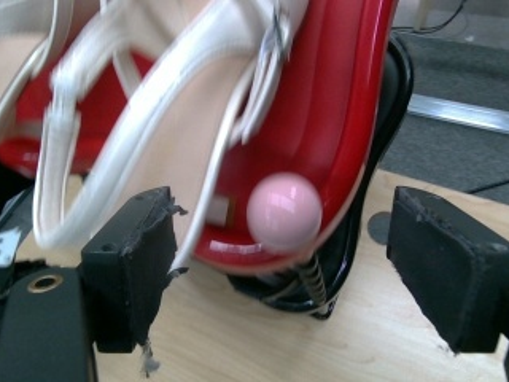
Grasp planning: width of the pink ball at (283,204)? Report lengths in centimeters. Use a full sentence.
The pink ball at (283,204) measures 3.1 cm across.
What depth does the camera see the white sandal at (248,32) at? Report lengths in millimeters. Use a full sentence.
The white sandal at (248,32) is at a depth of 129 mm.
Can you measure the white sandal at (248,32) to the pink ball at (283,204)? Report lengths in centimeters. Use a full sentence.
Between the white sandal at (248,32) and the pink ball at (283,204), the distance is 6.7 cm.
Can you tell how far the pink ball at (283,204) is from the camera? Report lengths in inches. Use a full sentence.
From the viewpoint of this photo, the pink ball at (283,204) is 5.6 in away.
